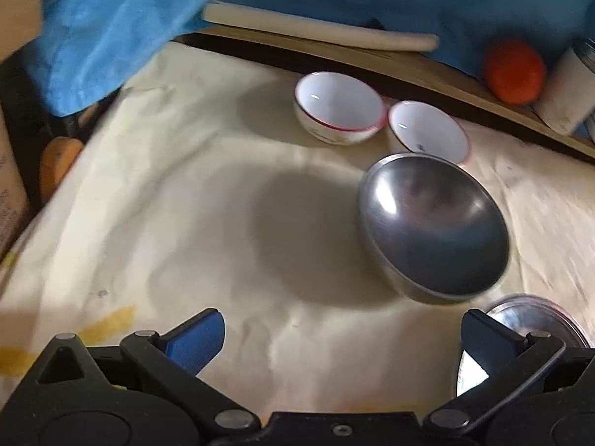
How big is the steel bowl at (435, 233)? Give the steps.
Real span ~ 12.4 cm
Edges: (385, 157), (476, 295)
Span in pixels = sqrt((476 - 385)**2 + (295 - 157)**2) = 165 px
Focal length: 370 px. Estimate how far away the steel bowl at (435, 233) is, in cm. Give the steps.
Distance = focal length * real span / span in pixels = 370 * 12.4 / 165 = 27.8 cm
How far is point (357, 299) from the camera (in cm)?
26.3
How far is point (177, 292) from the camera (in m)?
0.223
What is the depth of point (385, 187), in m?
0.280
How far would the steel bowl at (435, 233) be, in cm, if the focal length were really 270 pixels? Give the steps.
Distance = focal length * real span / span in pixels = 270 * 12.4 / 165 = 20.3 cm
